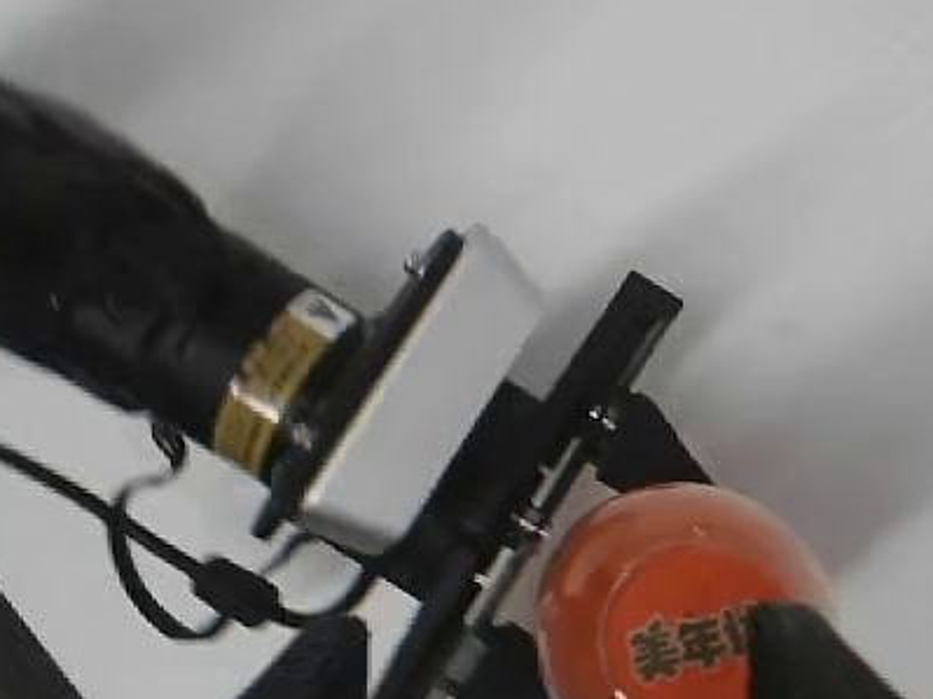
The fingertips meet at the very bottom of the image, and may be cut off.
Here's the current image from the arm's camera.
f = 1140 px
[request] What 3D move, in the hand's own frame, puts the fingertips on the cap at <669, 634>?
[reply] right: 1.6 cm, down: 2.2 cm, forward: 4.4 cm
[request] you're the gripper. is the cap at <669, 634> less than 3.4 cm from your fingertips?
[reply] no
